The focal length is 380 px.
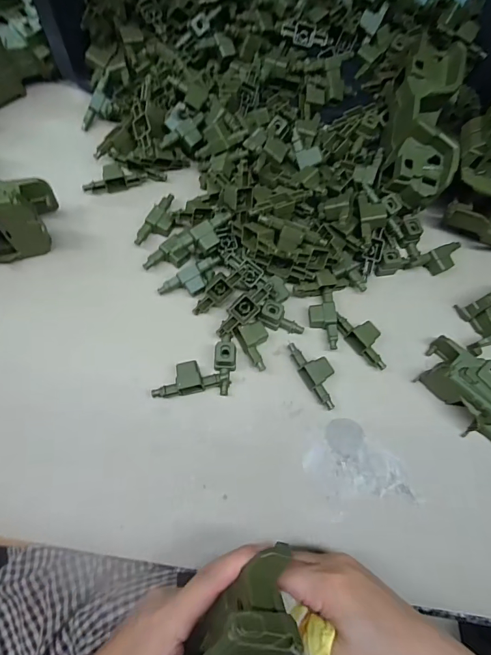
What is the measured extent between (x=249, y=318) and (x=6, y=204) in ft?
0.76

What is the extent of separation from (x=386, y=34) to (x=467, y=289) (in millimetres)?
339

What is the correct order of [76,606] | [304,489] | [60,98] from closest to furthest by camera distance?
1. [304,489]
2. [76,606]
3. [60,98]

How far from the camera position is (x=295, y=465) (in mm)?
335

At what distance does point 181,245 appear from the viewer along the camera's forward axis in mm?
363

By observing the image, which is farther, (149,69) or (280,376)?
(149,69)

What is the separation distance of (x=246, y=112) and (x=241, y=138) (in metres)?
0.08

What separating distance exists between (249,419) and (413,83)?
372mm

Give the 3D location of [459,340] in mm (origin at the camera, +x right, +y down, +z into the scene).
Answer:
(213, 13, 379)

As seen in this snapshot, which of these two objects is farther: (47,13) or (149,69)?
(149,69)

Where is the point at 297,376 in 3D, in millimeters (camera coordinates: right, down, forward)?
(49, 47, 363)

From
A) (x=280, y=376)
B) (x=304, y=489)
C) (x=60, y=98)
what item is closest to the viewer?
(x=304, y=489)

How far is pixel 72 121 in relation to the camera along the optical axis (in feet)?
1.53

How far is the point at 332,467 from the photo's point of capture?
1.107ft

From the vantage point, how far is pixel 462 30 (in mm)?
447

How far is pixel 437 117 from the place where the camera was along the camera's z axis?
0.40m

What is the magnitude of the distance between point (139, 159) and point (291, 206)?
6.65 inches

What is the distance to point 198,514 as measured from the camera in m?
0.32

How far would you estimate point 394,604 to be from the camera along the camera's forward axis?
0.25 metres

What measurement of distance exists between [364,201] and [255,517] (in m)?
0.31

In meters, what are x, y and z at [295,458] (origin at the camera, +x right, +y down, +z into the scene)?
(0.045, 0.115, 0.337)

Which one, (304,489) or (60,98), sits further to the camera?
(60,98)

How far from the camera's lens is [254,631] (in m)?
0.20
